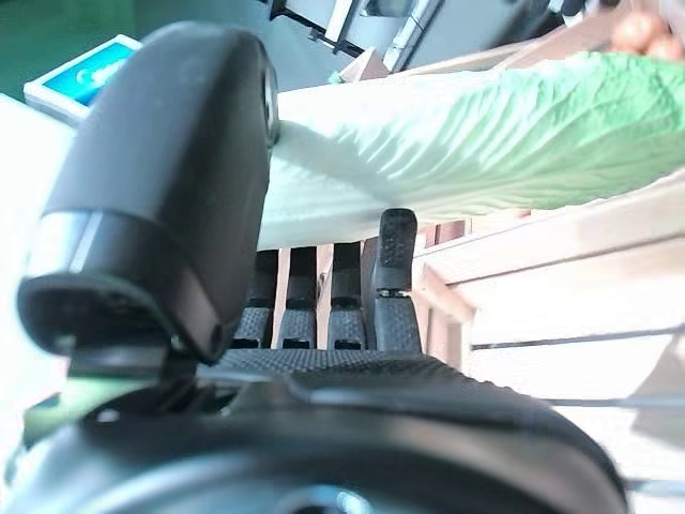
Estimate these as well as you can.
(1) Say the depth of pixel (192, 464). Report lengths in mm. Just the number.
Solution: 41
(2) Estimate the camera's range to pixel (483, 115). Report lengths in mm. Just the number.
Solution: 109
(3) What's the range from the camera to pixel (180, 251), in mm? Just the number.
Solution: 44
